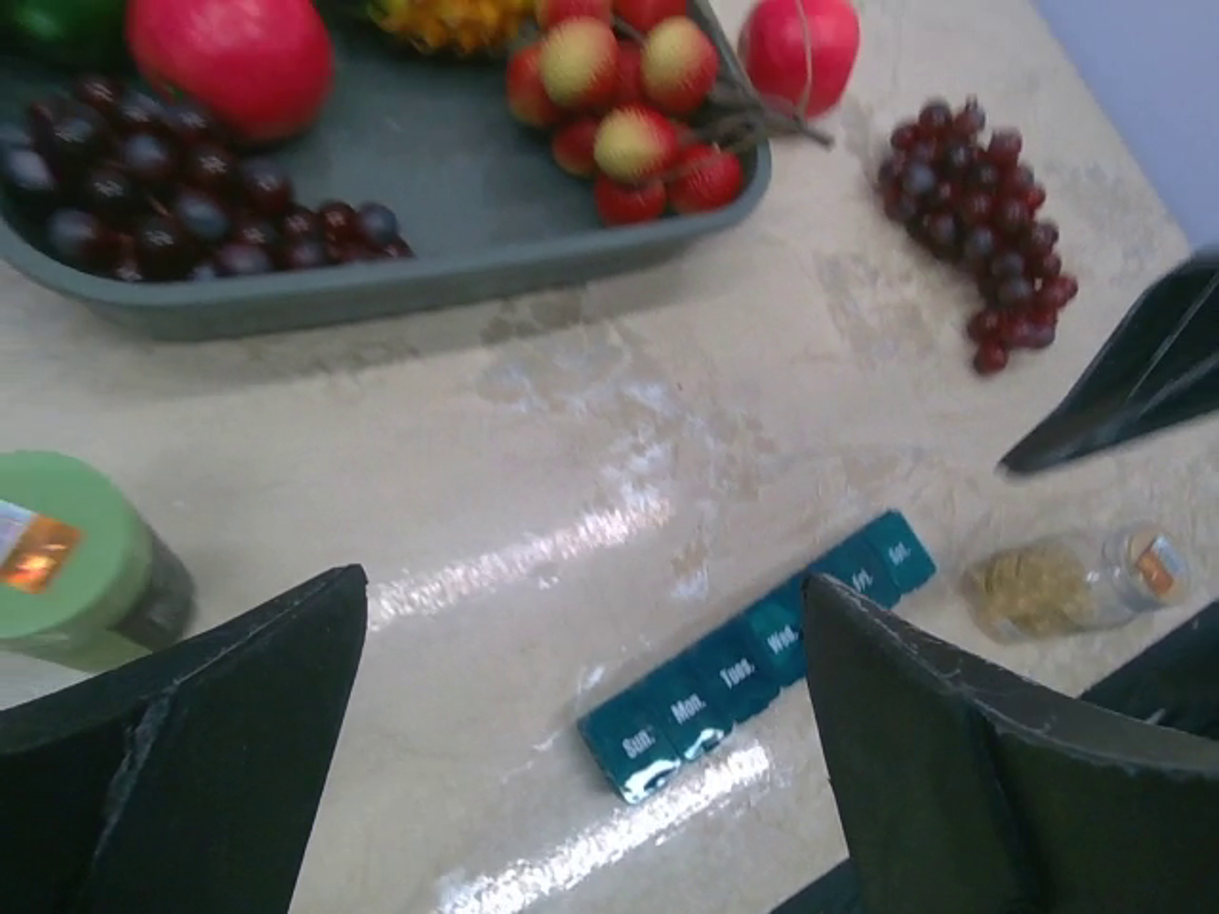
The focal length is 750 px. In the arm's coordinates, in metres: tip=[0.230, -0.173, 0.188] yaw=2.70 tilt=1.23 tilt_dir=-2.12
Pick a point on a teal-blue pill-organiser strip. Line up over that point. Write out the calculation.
Teal-blue pill-organiser strip: pixel (679, 713)
Where the gripper would land: (471, 675)
Offset right in the image ~ 0.085 m
Offset up in the image ~ -0.015 m
Image right, in the arm's axes = (cos(yaw), sin(yaw)) = (cos(2.70), sin(2.70)) = (-0.904, 0.427)
Image up, in the arm's axes = (-sin(yaw), cos(yaw)) = (-0.427, -0.904)
Move = offset right * image right + offset up * image up = 0.085 * (-0.904, 0.427) + (-0.015) * (-0.427, -0.904) = (-0.070, 0.050) m
New position = tip + move = (0.230, -0.173) + (-0.070, 0.050) = (0.160, -0.123) m
Distance to move = sqrt((-0.070)**2 + 0.050**2) = 0.086 m
Lined up before moving (within 0.02 m)? 0.086 >= 0.02, so no
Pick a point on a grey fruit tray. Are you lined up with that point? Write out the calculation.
Grey fruit tray: pixel (421, 138)
Where the gripper would land: (471, 675)
Offset right in the image ~ -0.046 m
Offset up in the image ~ 0.273 m
Image right, in the arm's axes = (cos(yaw), sin(yaw)) = (cos(2.70), sin(2.70)) = (-0.904, 0.427)
Image up, in the arm's axes = (-sin(yaw), cos(yaw)) = (-0.427, -0.904)
Move = offset right * image right + offset up * image up = -0.046 * (-0.904, 0.427) + 0.273 * (-0.427, -0.904) = (-0.075, -0.266) m
New position = tip + move = (0.230, -0.173) + (-0.075, -0.266) = (0.155, -0.439) m
Distance to move = sqrt((-0.075)**2 + (-0.266)**2) = 0.276 m
Lined up (within 0.02 m)? 0.276 >= 0.02, so no
